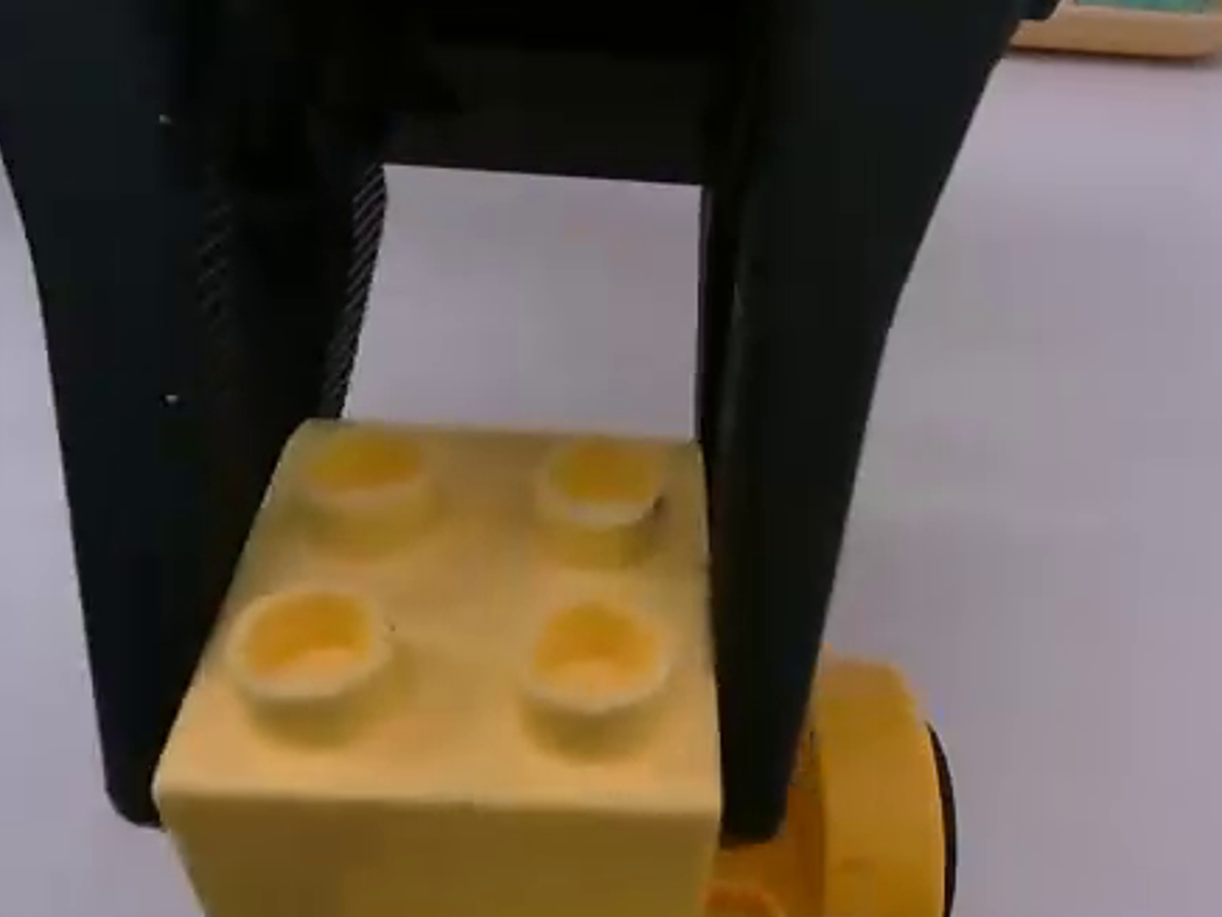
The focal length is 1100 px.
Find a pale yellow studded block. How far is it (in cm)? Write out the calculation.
Location: (444, 738)
Opposite edges: (195, 685), (713, 705)
Size in the image = √((713 − 195)² + (705 − 685)²) = 518 px
Real size ≈ 3.1 cm
Depth = focal length × real size ÷ size in the image = 1100 × 3.1 ÷ 518 = 6.6 cm
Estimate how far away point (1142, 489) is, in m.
0.19
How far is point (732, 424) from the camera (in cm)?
6.7
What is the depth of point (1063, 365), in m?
0.22
